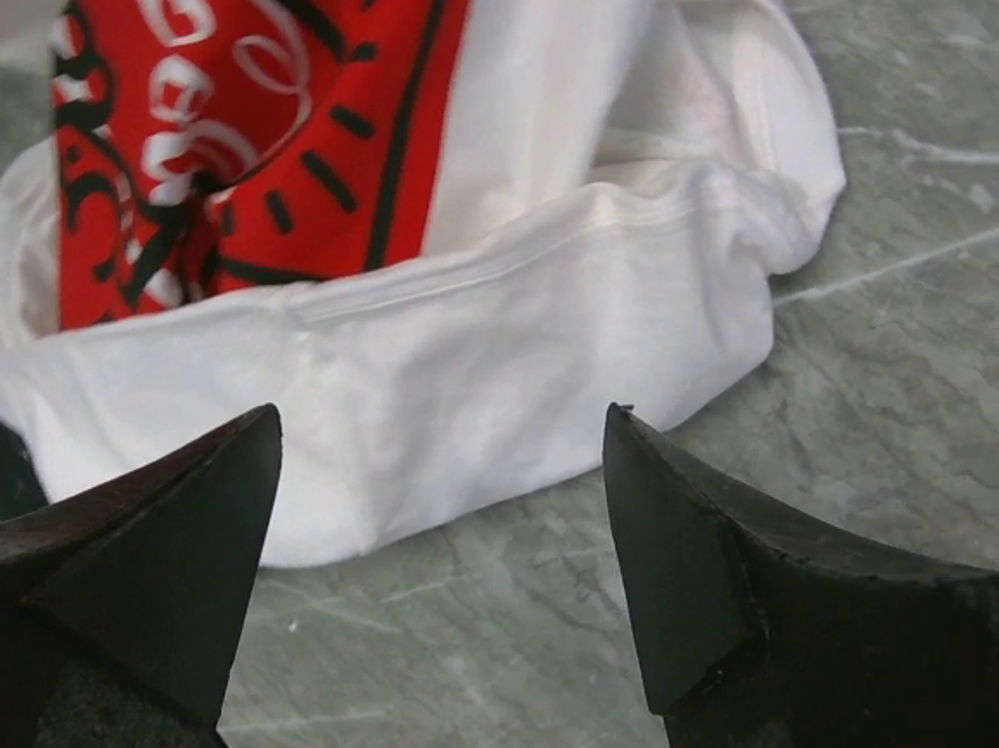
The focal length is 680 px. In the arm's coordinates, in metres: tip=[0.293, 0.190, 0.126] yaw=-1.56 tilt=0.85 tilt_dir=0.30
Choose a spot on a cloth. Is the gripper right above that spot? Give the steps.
Cloth: at (640, 163)
Spot straight below the gripper: (524, 379)
Offset right in the picture ≈ 0.034 m
Offset up in the picture ≈ 0.074 m
Picture right, in the arm's axes = (cos(yaw), sin(yaw)) = (cos(-1.56), sin(-1.56)) = (0.011, -1.000)
Picture up, in the arm's axes = (-sin(yaw), cos(yaw)) = (1.000, 0.011)
Move = offset right × picture right + offset up × picture up = 0.034 × (0.011, -1.000) + 0.074 × (1.000, 0.011) = (0.074, -0.033) m
Goal = tip + move = (0.293, 0.190) + (0.074, -0.033) = (0.367, 0.157) m
Length of the move = √(0.074² + (-0.033)²) = 0.081 m
Lined up (within 0.02 m)? 0.081 ≥ 0.02, so no
